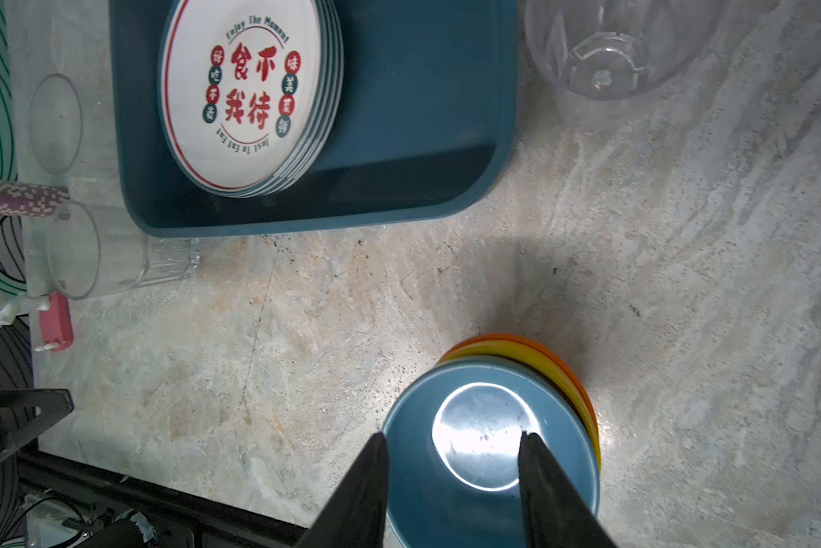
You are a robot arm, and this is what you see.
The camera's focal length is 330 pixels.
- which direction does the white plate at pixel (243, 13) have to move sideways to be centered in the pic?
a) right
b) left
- a) right
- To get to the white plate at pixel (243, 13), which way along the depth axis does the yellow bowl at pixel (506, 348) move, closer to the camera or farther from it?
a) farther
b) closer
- a) farther
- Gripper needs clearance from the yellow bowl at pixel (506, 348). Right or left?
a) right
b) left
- b) left
